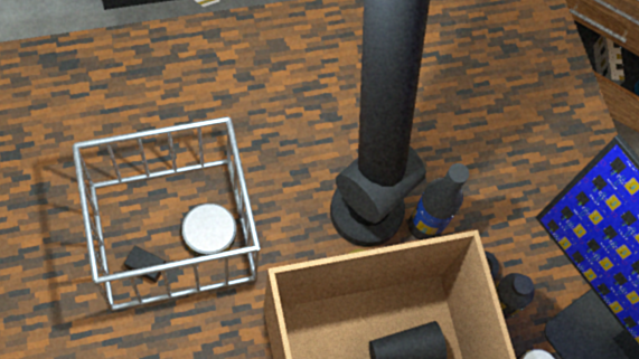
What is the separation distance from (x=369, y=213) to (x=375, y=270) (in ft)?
0.278

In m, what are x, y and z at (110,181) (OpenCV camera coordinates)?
(-0.341, 0.004, 1.386)

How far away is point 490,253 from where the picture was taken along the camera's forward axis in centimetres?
139.1

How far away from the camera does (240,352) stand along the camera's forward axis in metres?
1.312

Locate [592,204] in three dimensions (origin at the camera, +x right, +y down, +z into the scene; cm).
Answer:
(38.7, 3.5, 119.2)

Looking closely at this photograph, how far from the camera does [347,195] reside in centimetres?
127.7

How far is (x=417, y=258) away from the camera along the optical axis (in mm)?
1239

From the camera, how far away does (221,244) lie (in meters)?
1.338

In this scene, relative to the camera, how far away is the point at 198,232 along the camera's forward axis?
134.2 centimetres

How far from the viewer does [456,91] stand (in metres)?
1.521

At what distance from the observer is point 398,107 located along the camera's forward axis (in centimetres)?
104.4

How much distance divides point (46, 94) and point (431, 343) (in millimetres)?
764

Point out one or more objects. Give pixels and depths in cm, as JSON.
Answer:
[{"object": "block", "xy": [142, 261], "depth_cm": 132.3}, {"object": "cup", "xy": [410, 348], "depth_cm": 127.2}, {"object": "bottle", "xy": [514, 293], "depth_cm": 128.6}]
